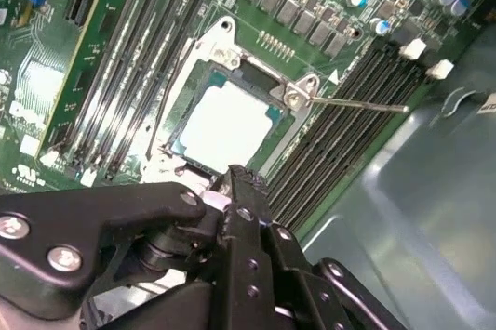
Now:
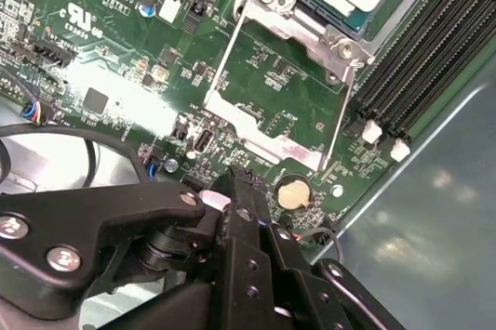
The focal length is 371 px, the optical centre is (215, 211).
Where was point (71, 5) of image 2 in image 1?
[20, 165]
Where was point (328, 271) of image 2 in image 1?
on the gripper
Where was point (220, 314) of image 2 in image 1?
on the gripper
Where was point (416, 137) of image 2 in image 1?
hidden
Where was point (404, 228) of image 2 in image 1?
hidden
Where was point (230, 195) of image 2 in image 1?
on the gripper
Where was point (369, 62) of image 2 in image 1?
hidden
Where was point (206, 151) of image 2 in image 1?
hidden
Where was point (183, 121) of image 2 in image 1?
hidden
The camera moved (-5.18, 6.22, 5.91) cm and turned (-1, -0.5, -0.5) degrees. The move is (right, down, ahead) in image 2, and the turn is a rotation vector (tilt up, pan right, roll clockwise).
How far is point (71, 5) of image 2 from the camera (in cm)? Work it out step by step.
Match in image 1: (20, 165)
Lens distortion: small
With the camera's turn undone = (20, 165) rotated by (1, 0.5, 0.5) degrees = (24, 157)
Disparity in y = 157 − 5 = 152 px
Pixels from centre = 157 − 211 = -54 px
Depth = (focal length × move down − pixels from centre × move ahead) / disparity = (371 × 6.22 − (-54) × 5.91) / 152 = (2307.62 − (-319.14)) / 152 = 2626.76 / 152 = 17.3 cm
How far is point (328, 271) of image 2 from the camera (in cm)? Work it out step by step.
Match in image 1: it moves with the camera, so can't triangulate
Depth by eye ≈ 11.7 cm
